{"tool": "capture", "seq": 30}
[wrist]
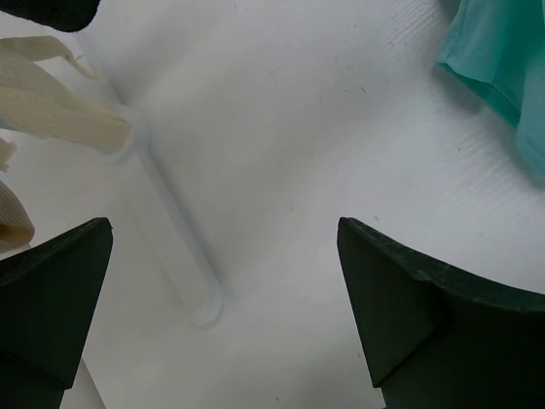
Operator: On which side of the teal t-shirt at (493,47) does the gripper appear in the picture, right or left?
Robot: Left
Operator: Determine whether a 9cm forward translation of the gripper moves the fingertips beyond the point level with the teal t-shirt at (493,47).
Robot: Nope
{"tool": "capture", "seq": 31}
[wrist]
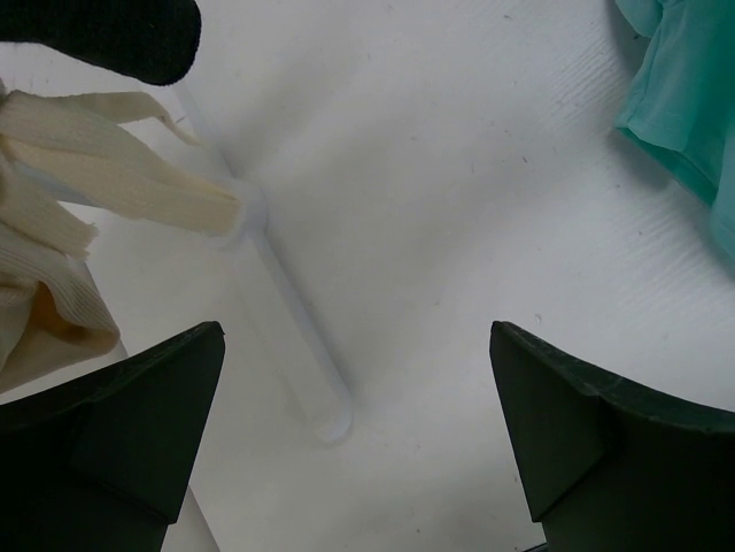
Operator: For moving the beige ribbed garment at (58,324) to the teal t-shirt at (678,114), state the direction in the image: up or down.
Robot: Up
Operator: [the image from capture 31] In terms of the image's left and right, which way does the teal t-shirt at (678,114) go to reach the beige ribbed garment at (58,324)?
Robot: Left
